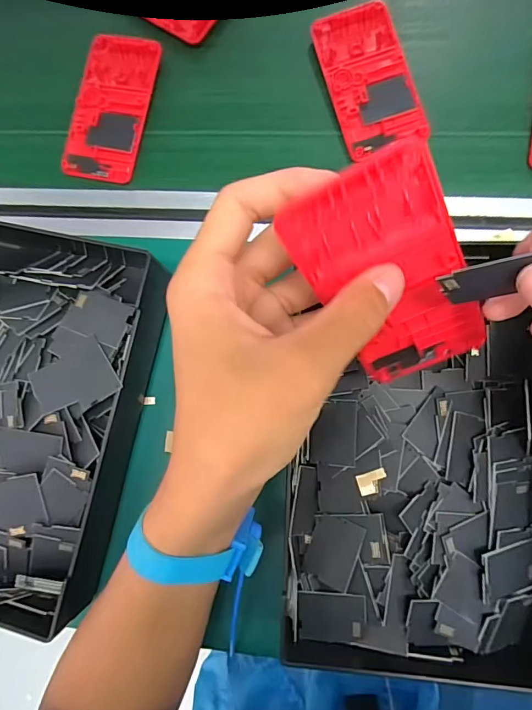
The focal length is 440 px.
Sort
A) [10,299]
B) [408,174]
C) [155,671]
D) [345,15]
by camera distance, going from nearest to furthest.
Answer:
[408,174] < [155,671] < [10,299] < [345,15]

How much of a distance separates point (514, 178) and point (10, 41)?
0.444m

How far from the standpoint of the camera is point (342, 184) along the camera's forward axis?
160mm

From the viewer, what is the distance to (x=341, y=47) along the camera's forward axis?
13.85 inches

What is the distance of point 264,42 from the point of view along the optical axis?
0.364 m

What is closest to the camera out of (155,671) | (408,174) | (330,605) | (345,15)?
(408,174)

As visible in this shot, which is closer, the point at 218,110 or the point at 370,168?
the point at 370,168

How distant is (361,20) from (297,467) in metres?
0.349

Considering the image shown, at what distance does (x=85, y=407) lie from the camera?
290 mm

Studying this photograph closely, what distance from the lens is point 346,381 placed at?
0.287m

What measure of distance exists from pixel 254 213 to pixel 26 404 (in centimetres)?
20.6

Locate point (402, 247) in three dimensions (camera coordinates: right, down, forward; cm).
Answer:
(5.7, -4.5, 18.4)

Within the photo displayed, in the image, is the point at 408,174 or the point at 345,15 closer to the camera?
the point at 408,174

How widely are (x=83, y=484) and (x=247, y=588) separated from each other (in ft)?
0.453

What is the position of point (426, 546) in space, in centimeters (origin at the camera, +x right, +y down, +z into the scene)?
(9.7, 11.6, 26.7)

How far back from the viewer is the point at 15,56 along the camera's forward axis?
1.296ft

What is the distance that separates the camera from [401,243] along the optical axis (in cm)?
18.3

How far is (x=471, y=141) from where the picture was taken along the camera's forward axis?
1.112ft

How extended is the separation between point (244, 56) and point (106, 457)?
335 mm

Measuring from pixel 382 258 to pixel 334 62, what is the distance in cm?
25.3

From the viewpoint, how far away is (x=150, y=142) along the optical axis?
36.2cm

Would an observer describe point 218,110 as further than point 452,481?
Yes

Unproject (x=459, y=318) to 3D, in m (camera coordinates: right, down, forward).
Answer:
(0.096, -0.018, 0.217)
